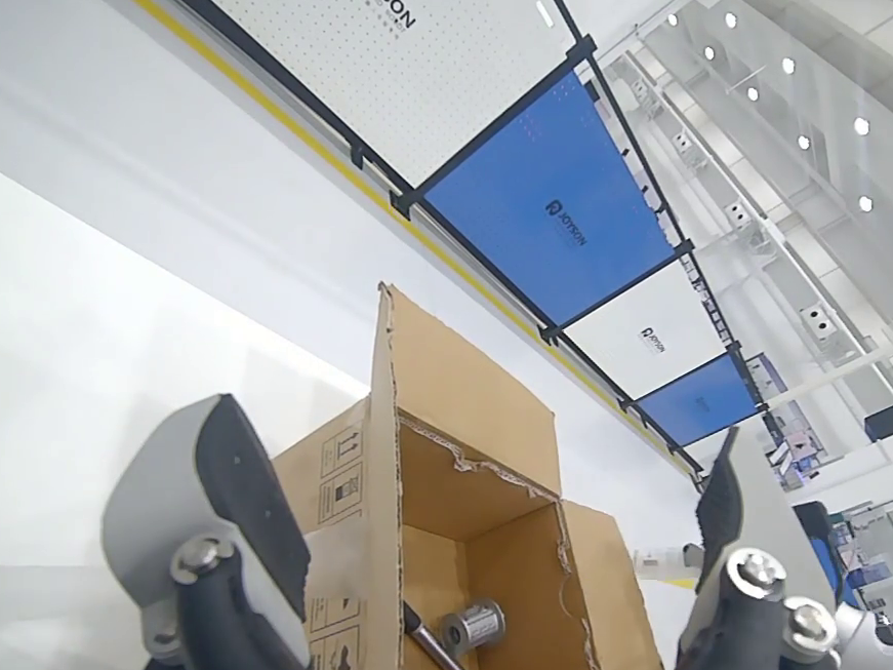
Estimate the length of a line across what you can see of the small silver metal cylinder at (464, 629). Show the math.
Real size ≈ 7.3 cm
Edge pixels: (442, 638), (503, 615)
Size in the image = √((503 - 442)² + (638 - 615)²) = 65 px
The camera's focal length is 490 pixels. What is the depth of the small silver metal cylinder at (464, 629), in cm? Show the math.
Depth = focal length × real size / size in the image = 490 × 7.3 / 65 = 55.0 cm
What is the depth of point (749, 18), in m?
5.974
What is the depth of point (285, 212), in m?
1.741
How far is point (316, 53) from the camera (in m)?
1.926
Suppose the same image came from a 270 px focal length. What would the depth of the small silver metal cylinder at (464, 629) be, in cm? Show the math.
Depth = focal length × real size / size in the image = 270 × 7.3 / 65 = 30.3 cm
